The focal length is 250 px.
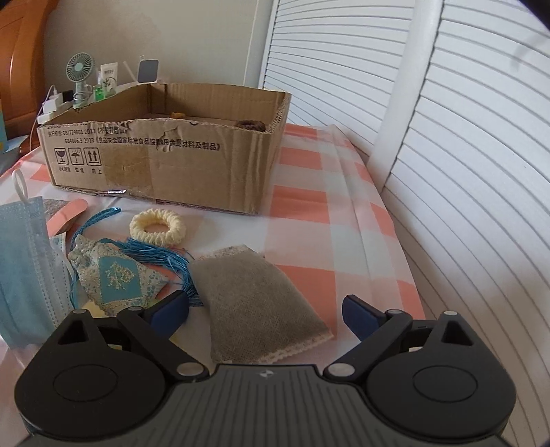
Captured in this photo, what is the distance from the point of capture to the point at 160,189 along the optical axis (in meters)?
0.211

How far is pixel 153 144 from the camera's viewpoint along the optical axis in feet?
0.598

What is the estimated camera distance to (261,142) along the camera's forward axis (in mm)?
176

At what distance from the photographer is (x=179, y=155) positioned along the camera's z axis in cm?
18.8

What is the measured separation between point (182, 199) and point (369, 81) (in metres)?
0.401

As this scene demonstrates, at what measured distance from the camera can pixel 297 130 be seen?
418 mm

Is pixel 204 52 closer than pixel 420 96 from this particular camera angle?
No

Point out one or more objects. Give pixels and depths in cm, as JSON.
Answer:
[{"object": "cream scrunchie", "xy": [158, 227], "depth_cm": 19.9}, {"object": "blue embroidered sachet", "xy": [117, 275], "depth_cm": 13.7}]

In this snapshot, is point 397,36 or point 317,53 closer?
point 397,36

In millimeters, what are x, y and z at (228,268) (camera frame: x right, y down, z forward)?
(-23, 19, 153)

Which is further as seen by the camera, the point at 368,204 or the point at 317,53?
the point at 317,53

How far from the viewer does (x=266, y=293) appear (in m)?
0.139

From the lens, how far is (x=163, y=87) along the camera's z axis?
363 millimetres

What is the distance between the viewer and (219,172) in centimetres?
19.5

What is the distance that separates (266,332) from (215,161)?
12.9 centimetres

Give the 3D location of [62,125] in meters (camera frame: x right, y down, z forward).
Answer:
(-0.198, -0.107, 0.171)

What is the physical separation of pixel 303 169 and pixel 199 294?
21.8cm

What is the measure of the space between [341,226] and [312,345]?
0.130m
